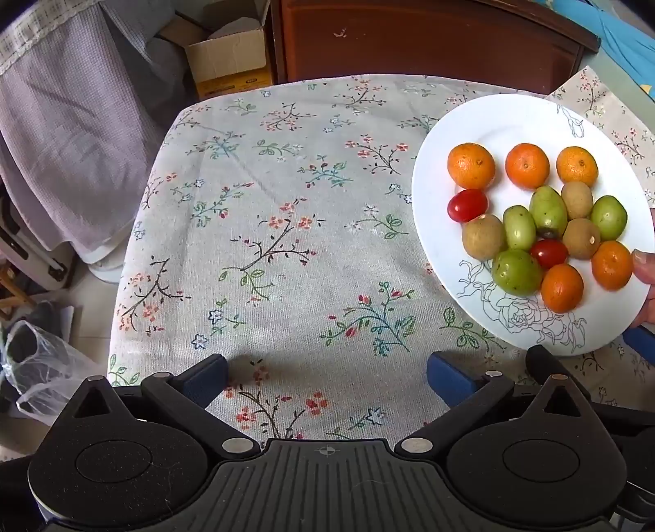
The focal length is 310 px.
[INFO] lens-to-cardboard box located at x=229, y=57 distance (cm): 35.5
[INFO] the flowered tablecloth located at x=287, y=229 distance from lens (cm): 20.1
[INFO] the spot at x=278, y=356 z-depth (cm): 15.6
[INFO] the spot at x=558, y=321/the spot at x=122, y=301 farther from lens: spot at x=122, y=301
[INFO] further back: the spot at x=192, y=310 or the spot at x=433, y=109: spot at x=433, y=109
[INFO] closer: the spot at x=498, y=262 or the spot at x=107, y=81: spot at x=498, y=262
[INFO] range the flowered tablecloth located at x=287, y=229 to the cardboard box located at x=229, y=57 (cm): 36.5
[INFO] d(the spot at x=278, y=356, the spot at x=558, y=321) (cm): 16.5
